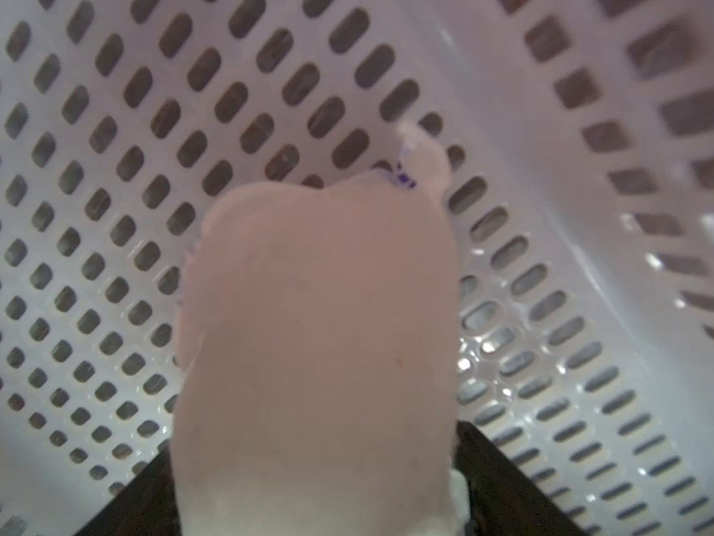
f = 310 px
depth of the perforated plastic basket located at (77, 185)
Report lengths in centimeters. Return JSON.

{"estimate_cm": 8.3}

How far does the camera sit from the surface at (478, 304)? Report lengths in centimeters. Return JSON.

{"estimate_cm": 9.6}

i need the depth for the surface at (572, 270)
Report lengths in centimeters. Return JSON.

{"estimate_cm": 9.2}

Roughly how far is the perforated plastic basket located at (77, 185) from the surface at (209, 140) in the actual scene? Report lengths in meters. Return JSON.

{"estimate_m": 0.043}

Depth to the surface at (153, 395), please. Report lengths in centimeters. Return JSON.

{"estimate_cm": 10.3}

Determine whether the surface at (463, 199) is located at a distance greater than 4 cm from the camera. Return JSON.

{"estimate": true}

